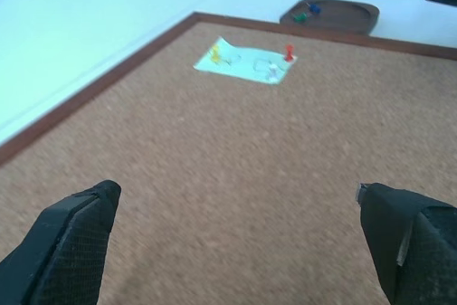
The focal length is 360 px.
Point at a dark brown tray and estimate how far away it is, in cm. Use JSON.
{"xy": [340, 14], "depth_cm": 37.4}
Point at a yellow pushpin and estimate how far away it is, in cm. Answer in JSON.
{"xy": [216, 57], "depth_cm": 31.1}
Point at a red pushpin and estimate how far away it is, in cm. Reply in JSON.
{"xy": [289, 57], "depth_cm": 29.9}
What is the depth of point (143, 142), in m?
0.232
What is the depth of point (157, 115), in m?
0.254
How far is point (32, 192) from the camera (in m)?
0.206
